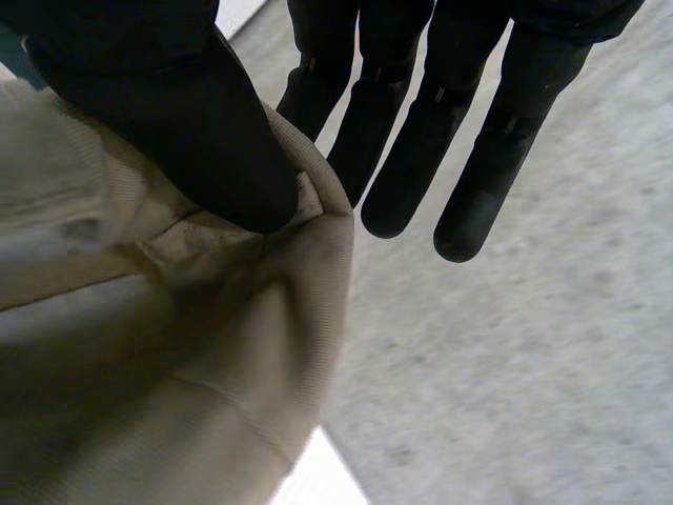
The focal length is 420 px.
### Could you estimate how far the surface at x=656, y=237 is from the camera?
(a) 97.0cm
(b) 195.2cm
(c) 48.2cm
c

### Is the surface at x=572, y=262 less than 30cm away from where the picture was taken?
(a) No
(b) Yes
a

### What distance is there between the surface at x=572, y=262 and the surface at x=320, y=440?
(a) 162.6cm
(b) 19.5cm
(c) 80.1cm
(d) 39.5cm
d

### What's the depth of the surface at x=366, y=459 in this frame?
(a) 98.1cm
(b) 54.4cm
b

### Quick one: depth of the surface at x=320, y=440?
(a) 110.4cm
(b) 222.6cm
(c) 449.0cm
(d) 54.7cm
d

